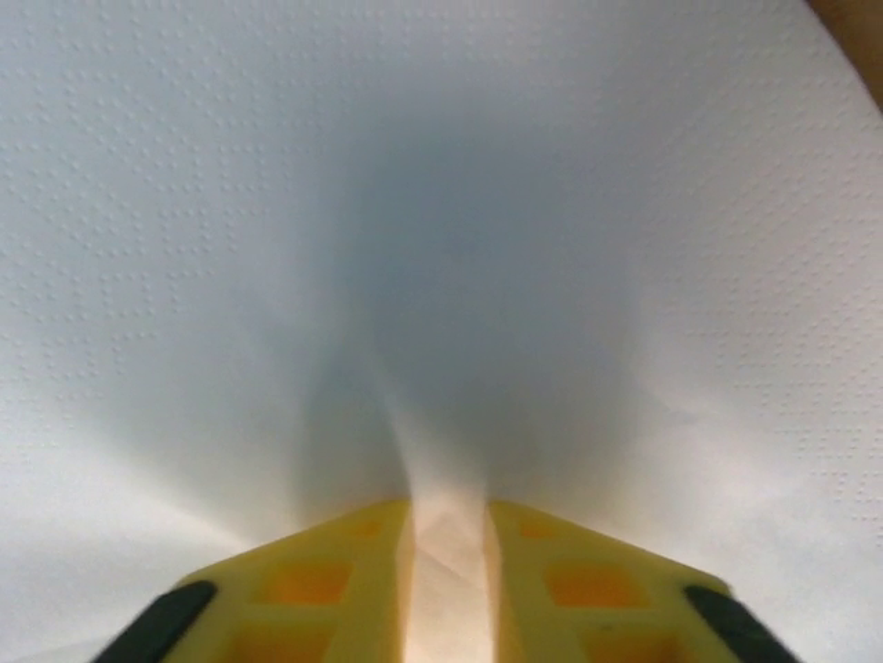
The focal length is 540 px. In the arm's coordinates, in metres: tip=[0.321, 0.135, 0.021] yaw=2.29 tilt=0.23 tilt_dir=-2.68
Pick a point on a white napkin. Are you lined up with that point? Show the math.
White napkin: pixel (442, 207)
Spot straight below the gripper: (447, 519)
Offset right in the picture ≈ -0.001 m
Offset up in the picture ≈ 0.054 m
Picture right, in the arm's axes = (cos(yaw), sin(yaw)) = (cos(2.29), sin(2.29)) = (-0.659, 0.752)
Picture up, in the arm's axes = (-sin(yaw), cos(yaw)) = (-0.752, -0.659)
Move = offset right × picture right + offset up × picture up = -0.001 × (-0.659, 0.752) + 0.054 × (-0.752, -0.659) = (-0.040, -0.036) m
Goal = tip + move = (0.321, 0.135) + (-0.040, -0.036) = (0.281, 0.099) m
Length of the move = √((-0.040)² + (-0.036)²) = 0.054 m
Lined up (within 0.02 m)? 0.054 ≥ 0.02, so no
